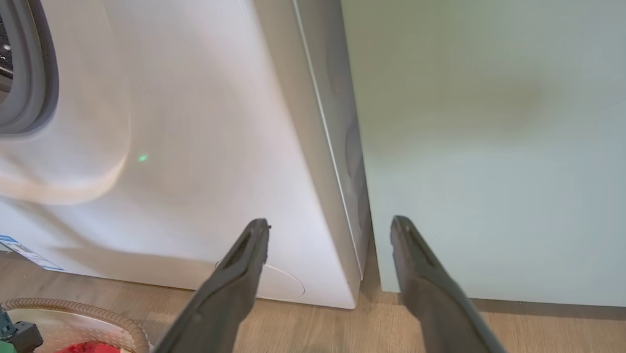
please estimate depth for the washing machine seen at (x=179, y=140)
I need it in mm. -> approximately 210mm
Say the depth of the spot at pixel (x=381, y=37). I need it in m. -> approximately 0.137m
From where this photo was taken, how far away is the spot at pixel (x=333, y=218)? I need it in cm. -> approximately 26.0cm
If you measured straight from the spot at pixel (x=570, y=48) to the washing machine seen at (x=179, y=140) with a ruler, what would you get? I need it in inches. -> approximately 8.8in
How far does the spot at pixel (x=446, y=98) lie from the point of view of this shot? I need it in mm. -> approximately 151mm
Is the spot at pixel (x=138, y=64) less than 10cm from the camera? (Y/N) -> N
